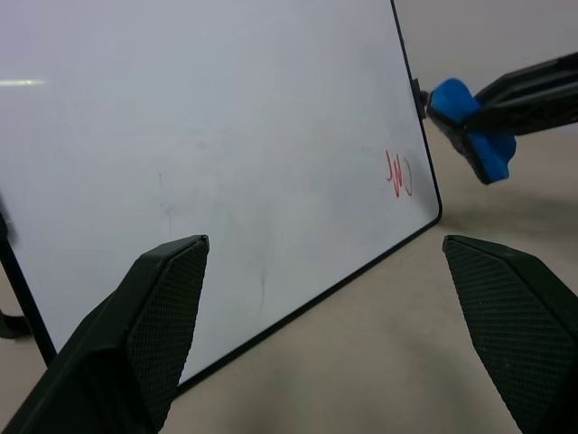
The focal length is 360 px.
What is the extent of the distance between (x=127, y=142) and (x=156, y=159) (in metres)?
0.014

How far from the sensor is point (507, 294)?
75 millimetres

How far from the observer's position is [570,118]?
0.181m

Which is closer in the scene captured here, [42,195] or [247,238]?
[42,195]

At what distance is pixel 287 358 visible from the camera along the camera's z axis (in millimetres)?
177

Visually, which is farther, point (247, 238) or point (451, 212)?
point (451, 212)

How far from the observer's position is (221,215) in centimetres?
18.1

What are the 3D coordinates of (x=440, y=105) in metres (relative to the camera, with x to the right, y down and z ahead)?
(0.089, -0.067, 0.209)

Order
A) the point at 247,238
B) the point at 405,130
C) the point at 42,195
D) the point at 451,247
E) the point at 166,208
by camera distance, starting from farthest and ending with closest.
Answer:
1. the point at 405,130
2. the point at 247,238
3. the point at 166,208
4. the point at 42,195
5. the point at 451,247

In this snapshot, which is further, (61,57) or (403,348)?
(403,348)

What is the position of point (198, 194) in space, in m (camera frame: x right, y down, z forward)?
(-0.044, -0.012, 0.174)

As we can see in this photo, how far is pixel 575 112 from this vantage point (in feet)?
0.586

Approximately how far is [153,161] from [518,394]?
0.155 metres

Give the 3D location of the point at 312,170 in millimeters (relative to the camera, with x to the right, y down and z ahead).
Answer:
(14, -29, 219)

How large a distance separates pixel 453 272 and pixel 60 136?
6.00 inches

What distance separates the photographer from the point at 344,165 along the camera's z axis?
0.775 feet

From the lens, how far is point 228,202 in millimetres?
183

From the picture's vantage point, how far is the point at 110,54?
155 millimetres

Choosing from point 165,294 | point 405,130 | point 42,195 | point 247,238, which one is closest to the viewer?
point 165,294

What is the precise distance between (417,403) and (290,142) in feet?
0.484

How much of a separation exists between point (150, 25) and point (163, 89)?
0.102ft

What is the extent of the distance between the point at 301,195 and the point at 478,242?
130 mm

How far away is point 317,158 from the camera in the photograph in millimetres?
222
